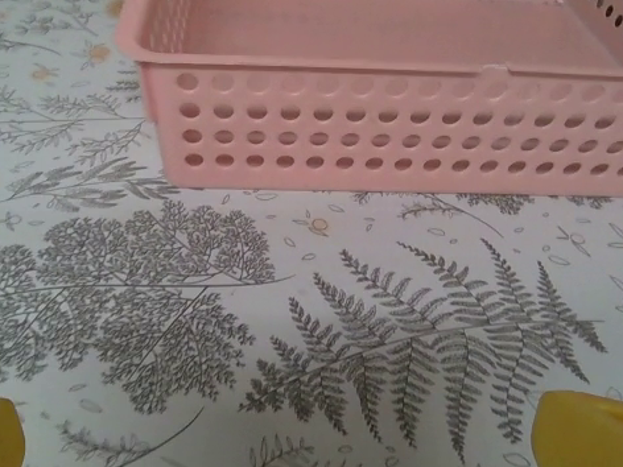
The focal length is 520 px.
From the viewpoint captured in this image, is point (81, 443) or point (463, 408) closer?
point (81, 443)

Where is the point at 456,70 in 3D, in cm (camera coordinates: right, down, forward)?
(5.9, -6.7, 21.4)

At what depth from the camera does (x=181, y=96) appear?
0.699ft

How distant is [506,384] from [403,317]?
0.048m

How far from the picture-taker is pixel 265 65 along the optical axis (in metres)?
0.202

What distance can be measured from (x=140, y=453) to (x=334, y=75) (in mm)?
162

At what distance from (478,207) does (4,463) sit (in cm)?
24.4

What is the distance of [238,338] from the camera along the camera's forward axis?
0.212 m

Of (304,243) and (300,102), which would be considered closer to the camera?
(300,102)

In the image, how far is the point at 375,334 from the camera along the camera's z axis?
0.726 feet

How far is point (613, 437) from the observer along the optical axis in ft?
0.256

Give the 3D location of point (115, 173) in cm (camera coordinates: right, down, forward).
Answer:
(-10.4, -3.2, 26.4)

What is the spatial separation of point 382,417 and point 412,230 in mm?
99

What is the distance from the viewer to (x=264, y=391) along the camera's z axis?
7.83 inches

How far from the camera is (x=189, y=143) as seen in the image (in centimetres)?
23.4

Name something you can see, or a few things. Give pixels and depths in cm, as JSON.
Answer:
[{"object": "basket", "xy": [413, 132], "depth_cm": 24.1}]

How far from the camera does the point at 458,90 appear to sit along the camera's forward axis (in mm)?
226
